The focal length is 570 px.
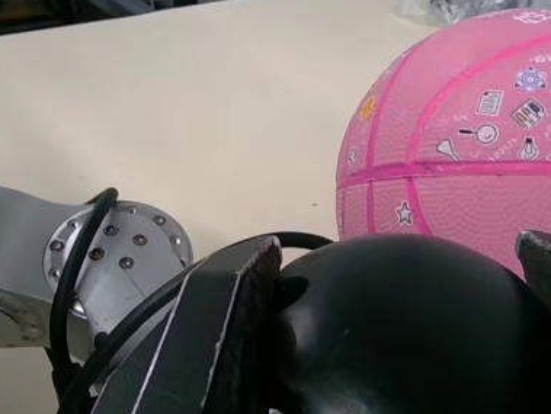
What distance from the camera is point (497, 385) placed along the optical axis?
0.067 m

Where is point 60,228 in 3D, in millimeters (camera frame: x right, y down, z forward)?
(-87, 9, 242)

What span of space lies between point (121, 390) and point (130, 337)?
0.146 metres

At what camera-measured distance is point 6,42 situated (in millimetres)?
689

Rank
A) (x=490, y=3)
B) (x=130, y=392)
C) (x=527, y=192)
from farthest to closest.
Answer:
(x=490, y=3)
(x=527, y=192)
(x=130, y=392)

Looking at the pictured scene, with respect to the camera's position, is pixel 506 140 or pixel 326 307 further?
pixel 506 140

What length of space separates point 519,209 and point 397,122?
0.064 meters

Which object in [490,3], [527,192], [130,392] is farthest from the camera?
[490,3]

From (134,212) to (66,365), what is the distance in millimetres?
65

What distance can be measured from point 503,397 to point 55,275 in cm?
20.0

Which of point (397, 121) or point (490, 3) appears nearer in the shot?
point (397, 121)

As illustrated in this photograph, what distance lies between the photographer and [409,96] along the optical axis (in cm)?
23.9

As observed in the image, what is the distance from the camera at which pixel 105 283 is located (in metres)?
0.226

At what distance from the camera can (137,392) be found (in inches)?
2.46

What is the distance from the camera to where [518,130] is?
207mm

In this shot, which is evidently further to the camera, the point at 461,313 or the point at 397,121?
the point at 397,121

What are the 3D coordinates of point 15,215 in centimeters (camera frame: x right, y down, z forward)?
(-10.6, 0.4, 24.5)

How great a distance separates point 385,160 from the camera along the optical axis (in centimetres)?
24.0

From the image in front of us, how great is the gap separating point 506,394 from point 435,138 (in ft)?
0.550

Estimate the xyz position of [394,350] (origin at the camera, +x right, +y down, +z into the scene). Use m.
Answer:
(0.015, 0.018, 0.070)

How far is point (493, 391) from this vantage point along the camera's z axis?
67 millimetres

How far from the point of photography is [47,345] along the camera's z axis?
9.86 inches

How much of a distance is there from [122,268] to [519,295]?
180 mm
